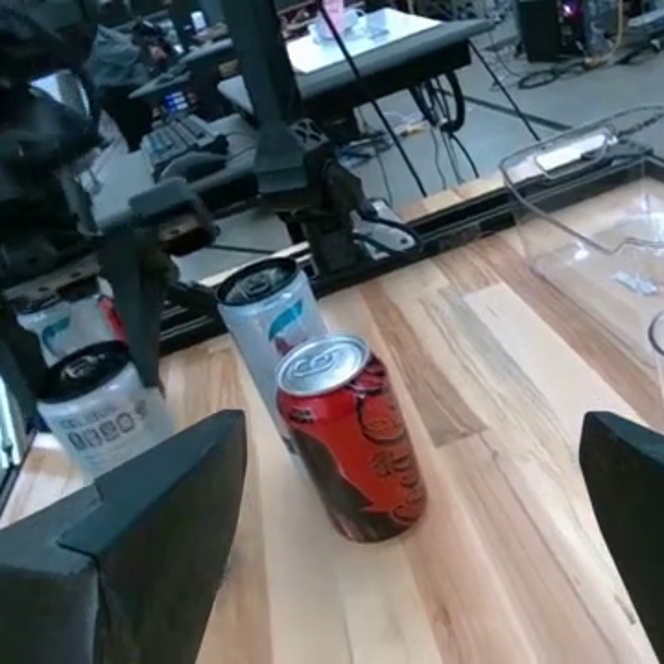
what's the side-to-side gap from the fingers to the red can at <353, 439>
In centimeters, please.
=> left by 1.5
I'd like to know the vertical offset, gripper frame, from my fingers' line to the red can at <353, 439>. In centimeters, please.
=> down by 11.0
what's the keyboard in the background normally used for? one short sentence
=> It's used for typing input into a computer.
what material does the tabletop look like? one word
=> Wood
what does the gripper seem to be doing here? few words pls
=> Reaching for a drink can
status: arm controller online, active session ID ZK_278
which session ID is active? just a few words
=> Session ID ZK_278
